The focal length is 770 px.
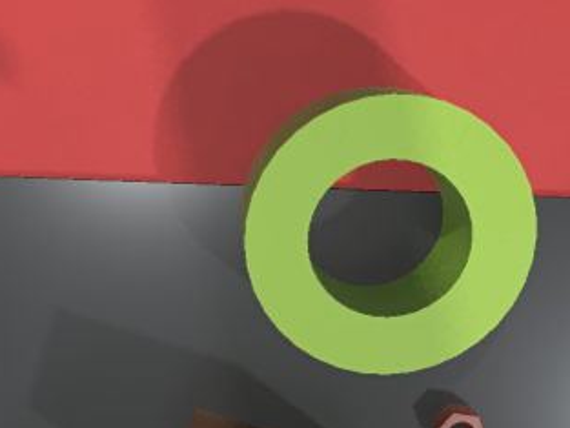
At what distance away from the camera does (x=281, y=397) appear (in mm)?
180

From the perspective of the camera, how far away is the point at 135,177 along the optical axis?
166 mm

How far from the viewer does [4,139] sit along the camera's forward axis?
0.16 metres

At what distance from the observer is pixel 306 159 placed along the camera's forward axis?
14.8 cm

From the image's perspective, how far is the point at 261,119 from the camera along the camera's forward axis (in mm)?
166

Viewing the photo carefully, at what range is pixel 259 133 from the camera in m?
0.17
